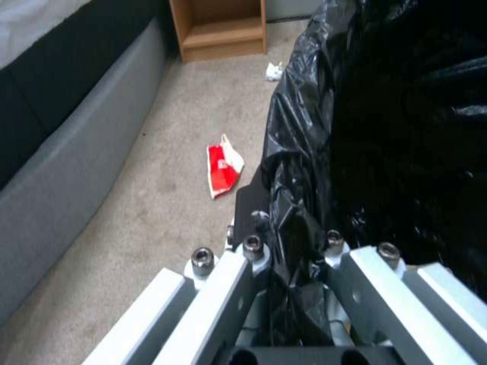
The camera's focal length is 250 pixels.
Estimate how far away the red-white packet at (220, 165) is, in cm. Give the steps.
Real size ≈ 9.8 cm
Edge pixels: (207, 166), (243, 165)
Size in the image = √((243 − 207)² + (166 − 165)²) = 36 px
Depth = focal length × real size ÷ size in the image = 250 × 9.8 ÷ 36 = 68.1 cm
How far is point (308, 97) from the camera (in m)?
0.119
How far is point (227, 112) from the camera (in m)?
0.863
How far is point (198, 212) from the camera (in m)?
0.615
